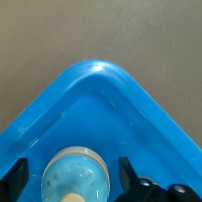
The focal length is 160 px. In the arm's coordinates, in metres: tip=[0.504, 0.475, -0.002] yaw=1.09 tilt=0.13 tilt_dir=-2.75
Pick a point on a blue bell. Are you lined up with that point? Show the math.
Blue bell: at (75, 177)
Where the gripper would land: (73, 160)
Offset right in the image ≈ 0.006 m
Offset up in the image ≈ 0.001 m
Image right, in the arm's axes = (cos(yaw), sin(yaw)) = (cos(1.09), sin(1.09)) = (0.462, 0.887)
Image up, in the arm's axes = (-sin(yaw), cos(yaw)) = (-0.887, 0.462)
Move = offset right · image right + offset up · image up = 0.006 · (0.462, 0.887) + 0.001 · (-0.887, 0.462) = (0.002, 0.006) m
Goal = tip + move = (0.504, 0.475) + (0.002, 0.006) = (0.506, 0.481) m
Length of the move = √(0.002² + 0.006²) = 0.006 m
Lined up (within 0.02 m)? 0.006 < 0.02, so yes
